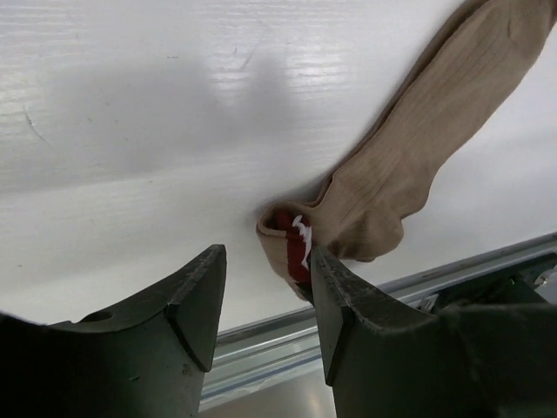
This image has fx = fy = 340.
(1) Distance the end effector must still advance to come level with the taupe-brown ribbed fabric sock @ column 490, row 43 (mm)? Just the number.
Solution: 117
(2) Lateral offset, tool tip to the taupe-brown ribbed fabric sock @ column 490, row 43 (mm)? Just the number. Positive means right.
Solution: +127
